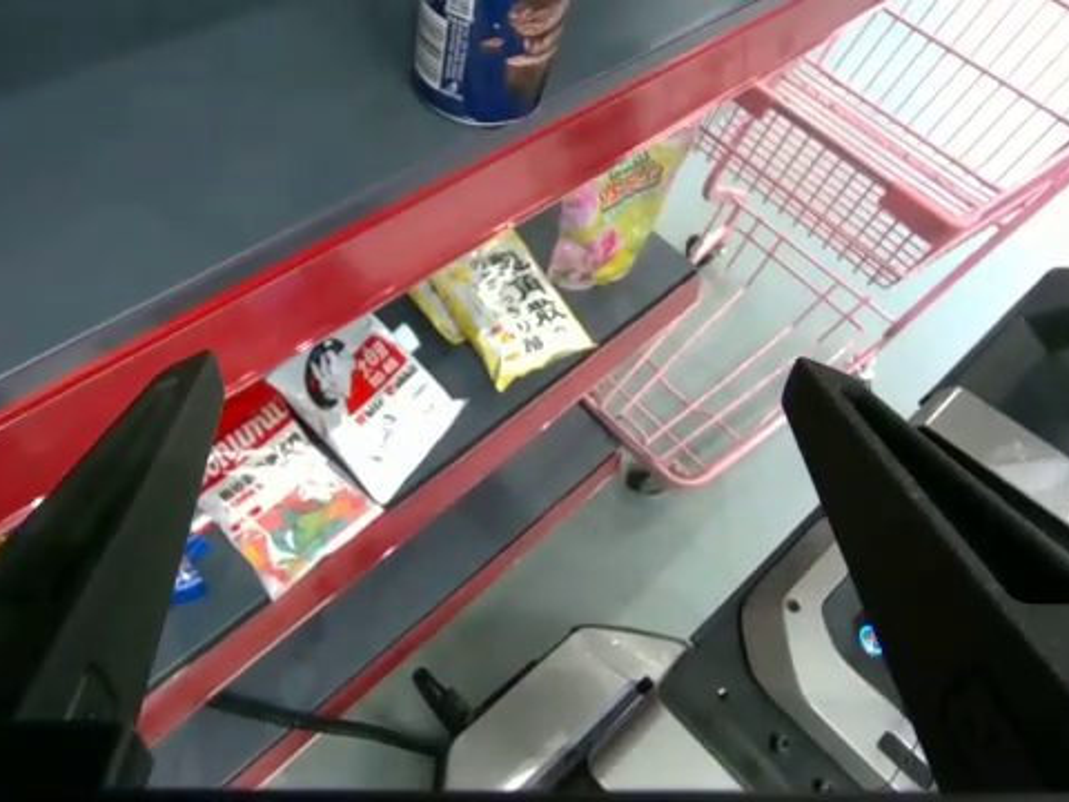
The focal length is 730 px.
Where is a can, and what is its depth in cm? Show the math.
Location: (486, 41)
Edge pixels: (415, 63), (548, 63)
Size in pixels = 548 − 415 = 133 px
Actual size ≈ 6.1 cm
Depth = focal length × actual size / size in pixels = 730 × 6.1 / 133 = 33.5 cm
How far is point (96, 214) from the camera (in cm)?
28.2
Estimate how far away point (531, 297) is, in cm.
80.3
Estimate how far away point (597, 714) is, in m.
0.927
